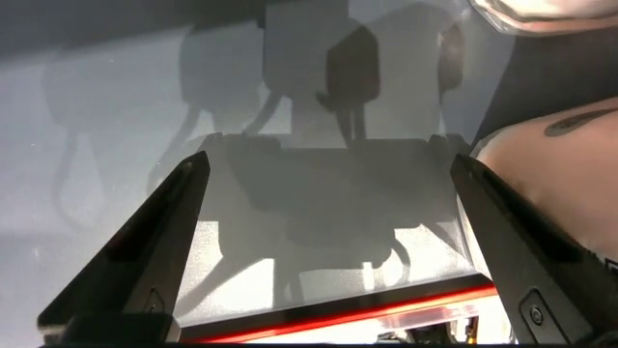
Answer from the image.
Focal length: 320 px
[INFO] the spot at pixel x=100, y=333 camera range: 6.1 centimeters
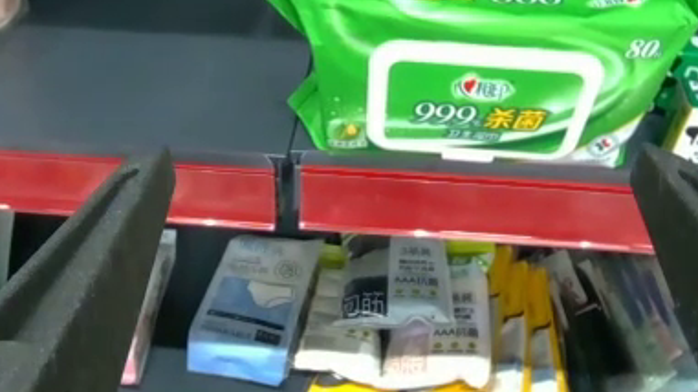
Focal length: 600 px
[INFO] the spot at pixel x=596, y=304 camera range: 74.6 centimeters
